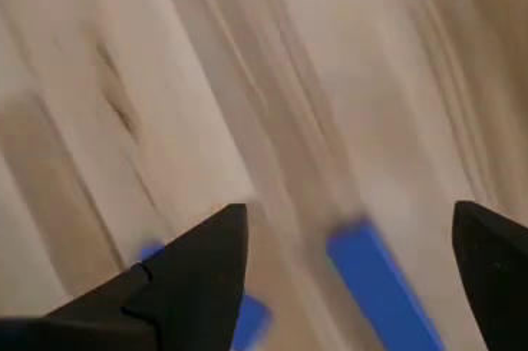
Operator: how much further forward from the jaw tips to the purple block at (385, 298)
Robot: The purple block at (385, 298) is 3.6 inches ahead.
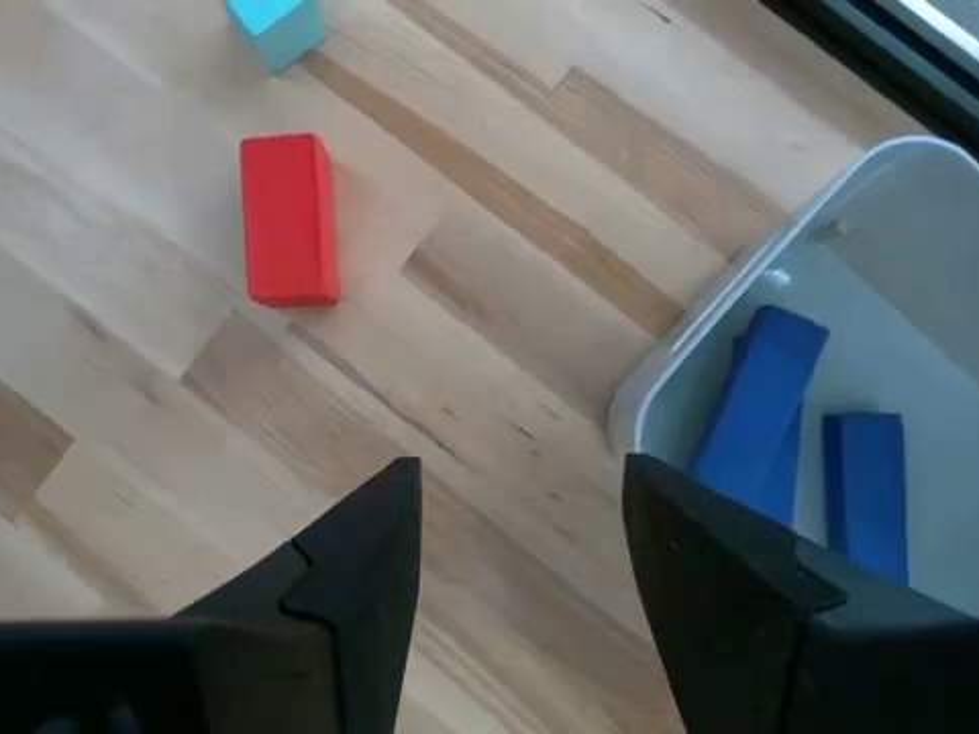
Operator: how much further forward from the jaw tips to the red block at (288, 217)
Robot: The red block at (288, 217) is 6.0 inches ahead.
